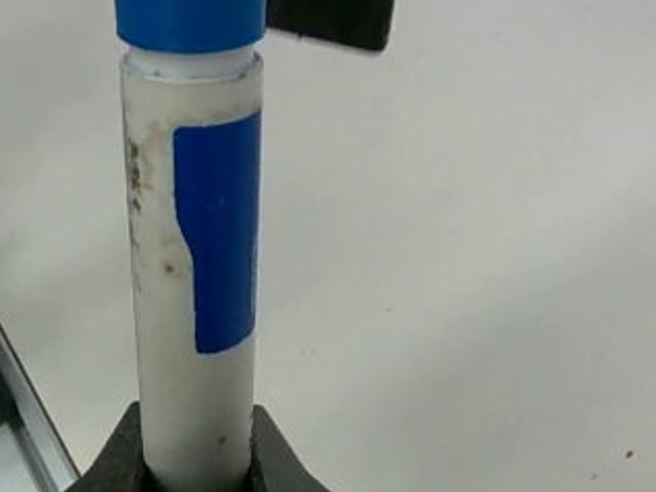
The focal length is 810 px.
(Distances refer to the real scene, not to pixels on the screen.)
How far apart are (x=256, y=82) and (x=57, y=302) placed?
37.3 cm

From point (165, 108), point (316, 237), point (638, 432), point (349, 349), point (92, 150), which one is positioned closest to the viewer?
point (165, 108)

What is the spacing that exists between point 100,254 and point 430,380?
0.625 ft

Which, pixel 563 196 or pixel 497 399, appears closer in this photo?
pixel 497 399

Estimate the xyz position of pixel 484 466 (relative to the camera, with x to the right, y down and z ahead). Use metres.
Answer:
(0.067, 0.095, 0.357)

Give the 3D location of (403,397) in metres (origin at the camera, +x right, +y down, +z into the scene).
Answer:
(0.034, 0.070, 0.377)

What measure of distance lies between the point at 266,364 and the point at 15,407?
13.4 centimetres

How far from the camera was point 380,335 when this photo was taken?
1.291ft

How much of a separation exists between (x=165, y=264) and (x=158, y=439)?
0.088ft

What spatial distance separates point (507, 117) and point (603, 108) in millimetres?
46

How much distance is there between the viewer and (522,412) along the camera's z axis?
36.7cm

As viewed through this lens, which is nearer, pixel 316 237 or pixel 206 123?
pixel 206 123

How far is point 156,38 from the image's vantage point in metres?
0.077

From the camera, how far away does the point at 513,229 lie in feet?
1.349

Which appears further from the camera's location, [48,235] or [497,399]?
[48,235]

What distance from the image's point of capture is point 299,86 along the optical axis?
1.553 feet

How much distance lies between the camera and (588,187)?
0.417 m

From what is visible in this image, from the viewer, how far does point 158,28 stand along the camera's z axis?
7.6cm

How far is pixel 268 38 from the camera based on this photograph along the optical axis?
49.4 cm

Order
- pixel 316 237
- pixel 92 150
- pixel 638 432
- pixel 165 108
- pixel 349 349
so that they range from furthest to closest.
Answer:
pixel 92 150 > pixel 316 237 > pixel 349 349 > pixel 638 432 > pixel 165 108

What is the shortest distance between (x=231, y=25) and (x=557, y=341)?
1.080 feet

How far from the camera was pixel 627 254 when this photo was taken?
0.397m

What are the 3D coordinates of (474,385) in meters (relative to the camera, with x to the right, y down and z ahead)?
(0.065, 0.063, 0.376)
